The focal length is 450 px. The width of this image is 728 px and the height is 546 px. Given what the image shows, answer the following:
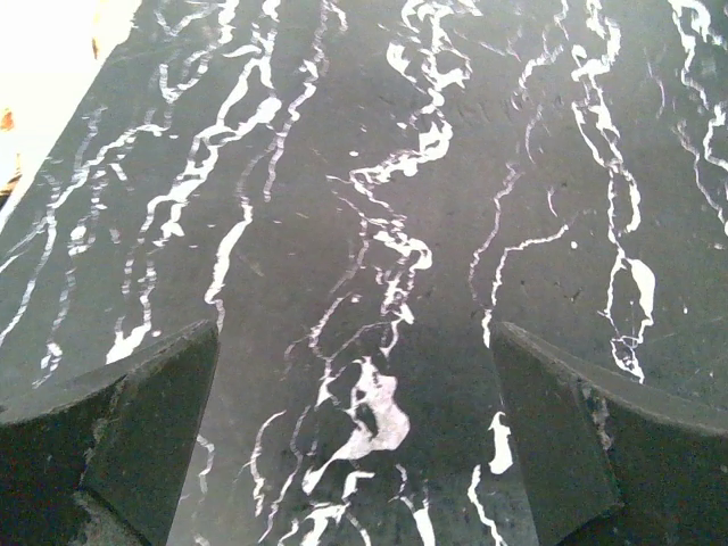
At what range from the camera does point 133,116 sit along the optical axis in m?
0.29

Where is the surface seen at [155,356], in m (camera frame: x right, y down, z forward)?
(-0.049, 0.019, 0.109)

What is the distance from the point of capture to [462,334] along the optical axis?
7.74 inches

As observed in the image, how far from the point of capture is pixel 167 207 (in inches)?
9.90

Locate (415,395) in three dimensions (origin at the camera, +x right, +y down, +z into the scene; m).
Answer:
(0.025, 0.050, 0.187)

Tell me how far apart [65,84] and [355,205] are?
0.25 m

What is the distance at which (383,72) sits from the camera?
278 mm

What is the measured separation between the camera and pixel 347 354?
0.20m

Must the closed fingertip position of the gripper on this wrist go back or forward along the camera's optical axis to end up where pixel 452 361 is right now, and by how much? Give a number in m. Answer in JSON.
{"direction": "forward", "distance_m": 0.043}

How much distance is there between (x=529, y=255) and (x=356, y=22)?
207 millimetres

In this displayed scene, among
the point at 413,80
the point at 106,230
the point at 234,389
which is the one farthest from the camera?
the point at 413,80

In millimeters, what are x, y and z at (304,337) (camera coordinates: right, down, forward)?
(-23, 28, 206)

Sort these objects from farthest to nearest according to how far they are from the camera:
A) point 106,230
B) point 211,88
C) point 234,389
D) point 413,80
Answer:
point 211,88 → point 413,80 → point 106,230 → point 234,389

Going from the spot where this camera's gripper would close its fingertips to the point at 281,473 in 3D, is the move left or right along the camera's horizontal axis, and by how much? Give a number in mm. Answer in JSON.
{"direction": "left", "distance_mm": 29}

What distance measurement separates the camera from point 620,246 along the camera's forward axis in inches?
8.10

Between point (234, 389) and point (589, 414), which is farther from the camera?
point (234, 389)

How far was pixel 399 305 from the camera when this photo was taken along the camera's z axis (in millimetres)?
207

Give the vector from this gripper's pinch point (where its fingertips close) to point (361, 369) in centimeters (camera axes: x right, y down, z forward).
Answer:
(0.3, 2.2, 4.6)

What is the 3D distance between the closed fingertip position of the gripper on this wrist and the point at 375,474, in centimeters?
6.6

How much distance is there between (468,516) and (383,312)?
8.9 centimetres

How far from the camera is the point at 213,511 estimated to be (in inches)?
6.97

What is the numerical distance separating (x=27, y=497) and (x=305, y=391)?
132 millimetres

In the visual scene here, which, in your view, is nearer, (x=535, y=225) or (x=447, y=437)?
(x=447, y=437)

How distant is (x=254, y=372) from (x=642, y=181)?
21.0 centimetres

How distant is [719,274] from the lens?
0.635 feet

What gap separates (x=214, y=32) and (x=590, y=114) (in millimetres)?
260
